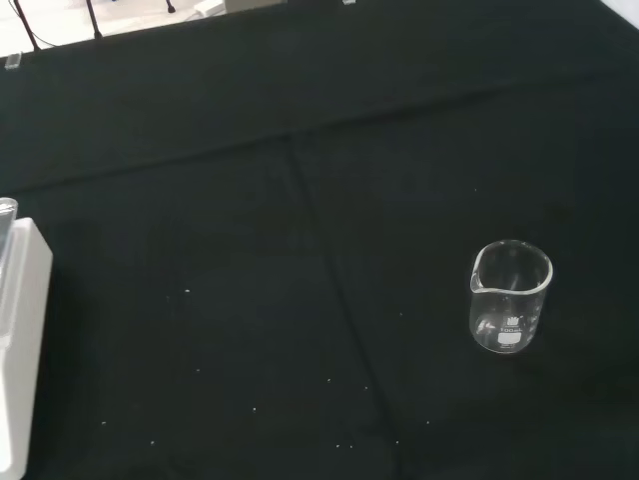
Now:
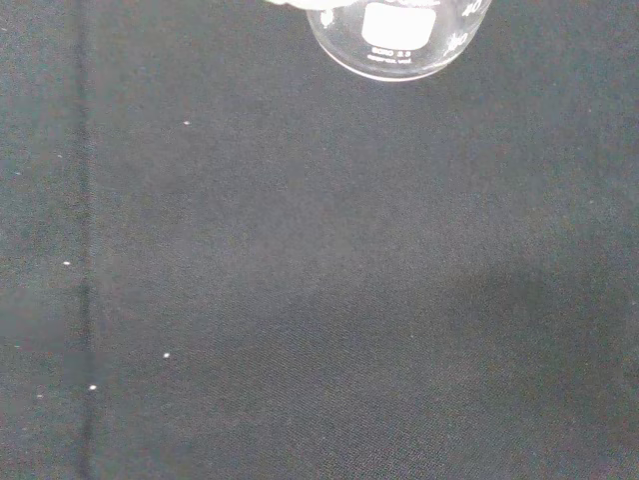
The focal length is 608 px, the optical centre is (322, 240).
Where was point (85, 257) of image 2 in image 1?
[374, 384]
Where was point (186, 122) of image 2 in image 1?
[400, 313]
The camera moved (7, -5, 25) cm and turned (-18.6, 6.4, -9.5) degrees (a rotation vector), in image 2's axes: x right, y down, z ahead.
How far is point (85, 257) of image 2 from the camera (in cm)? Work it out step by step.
In image 1: (374, 384)
Lens distortion: small
Corrected for the turn = (374, 384) rotated by (18.6, -6.4, 9.5) degrees = (298, 185)
Parallax in x = 298 - 85 = 213 px
Pixels from centre = 298 - 322 = -24 px
Depth = (focal length * move right - pixels from centre * move ahead) / parallax = (608 * 7 - (-24) * 25) / 213 = (4256 - (-600)) / 213 = 4856 / 213 = 22.8 cm
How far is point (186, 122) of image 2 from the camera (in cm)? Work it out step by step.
In image 1: (400, 313)
Lens distortion: small
Corrected for the turn = (400, 313) rotated by (18.6, -6.4, 9.5) degrees = (335, 121)
Parallax in x = 335 - 186 = 149 px
Pixels from centre = 335 - 322 = 13 px
Depth = (focal length * move right - pixels from centre * move ahead) / parallax = (608 * 7 - 13 * 25) / 149 = (4256 - 325) / 149 = 3931 / 149 = 26.4 cm
